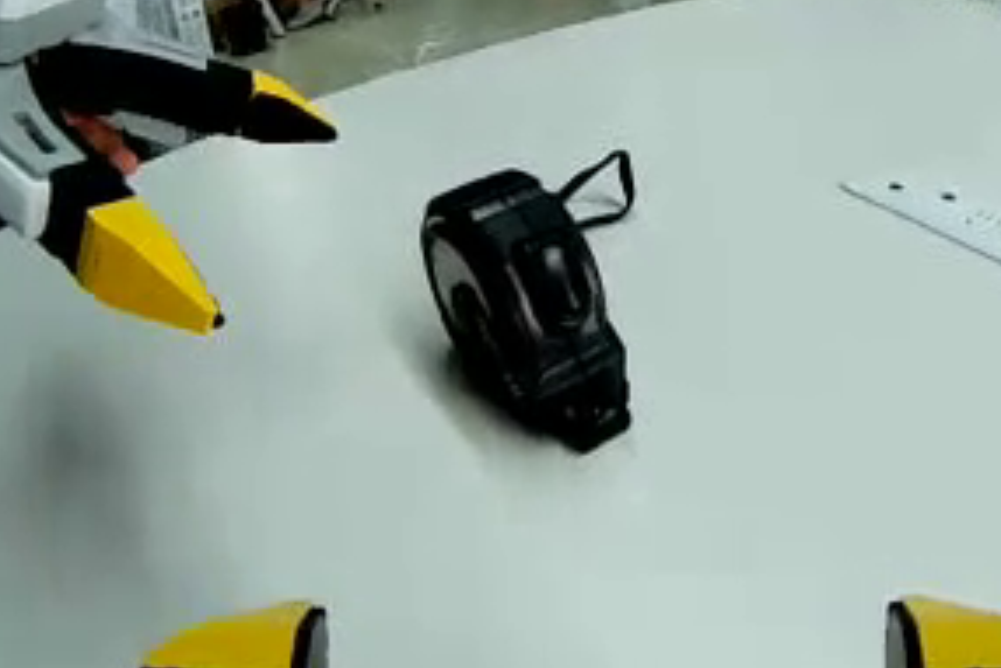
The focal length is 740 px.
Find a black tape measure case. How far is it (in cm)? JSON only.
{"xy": [516, 288], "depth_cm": 25.4}
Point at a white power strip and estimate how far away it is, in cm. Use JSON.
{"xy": [936, 204], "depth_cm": 41.1}
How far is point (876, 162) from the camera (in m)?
0.460
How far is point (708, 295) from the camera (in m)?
0.349
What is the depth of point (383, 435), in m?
0.282
